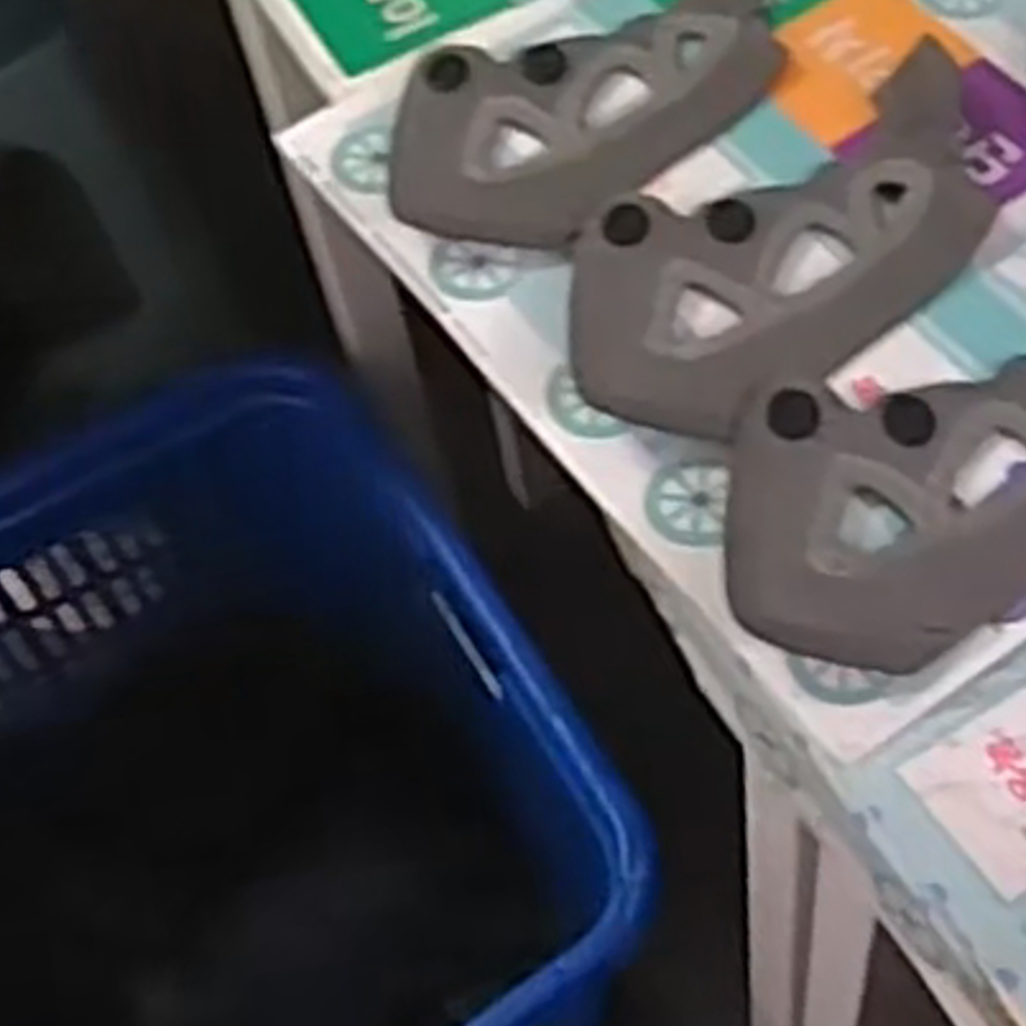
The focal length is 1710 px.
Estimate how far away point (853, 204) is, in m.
0.668
